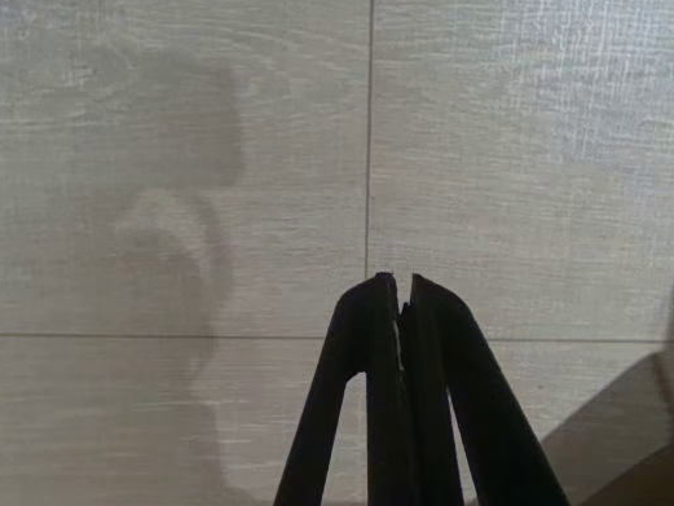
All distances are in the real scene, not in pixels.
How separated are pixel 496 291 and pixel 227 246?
0.479 feet

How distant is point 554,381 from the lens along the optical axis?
470 mm

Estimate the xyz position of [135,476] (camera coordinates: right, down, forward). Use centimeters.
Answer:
(-12.0, 13.3, 48.9)

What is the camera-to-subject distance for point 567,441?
18.96 inches

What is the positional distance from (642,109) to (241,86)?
7.83 inches

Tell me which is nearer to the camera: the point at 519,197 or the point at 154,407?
the point at 519,197

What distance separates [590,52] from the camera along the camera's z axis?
1.376 feet

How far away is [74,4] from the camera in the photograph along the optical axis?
414 mm

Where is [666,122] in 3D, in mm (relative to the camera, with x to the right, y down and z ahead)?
(165, -64, 429)

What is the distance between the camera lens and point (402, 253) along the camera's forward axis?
0.448 m

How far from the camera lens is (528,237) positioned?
44.6 centimetres

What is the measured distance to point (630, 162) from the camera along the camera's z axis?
43.5 cm

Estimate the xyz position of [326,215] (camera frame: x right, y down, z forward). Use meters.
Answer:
(-0.005, -0.019, 0.443)

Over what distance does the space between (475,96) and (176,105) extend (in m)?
0.148

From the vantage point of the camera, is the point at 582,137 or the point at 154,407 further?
the point at 154,407

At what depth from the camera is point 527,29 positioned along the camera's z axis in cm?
41.6

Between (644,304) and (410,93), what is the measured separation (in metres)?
0.171

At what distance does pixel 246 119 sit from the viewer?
1.409 ft

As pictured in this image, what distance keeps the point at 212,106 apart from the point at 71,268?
0.117 metres

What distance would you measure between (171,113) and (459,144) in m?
0.146
